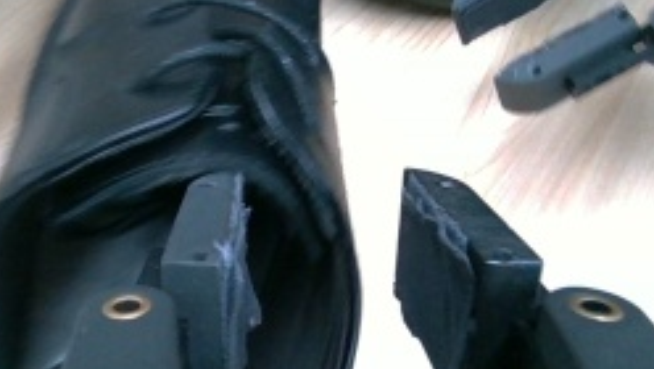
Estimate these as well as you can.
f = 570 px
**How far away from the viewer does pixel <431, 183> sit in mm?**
103

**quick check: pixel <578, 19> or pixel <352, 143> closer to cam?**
pixel <352, 143>

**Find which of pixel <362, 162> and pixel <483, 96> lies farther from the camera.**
pixel <483, 96>

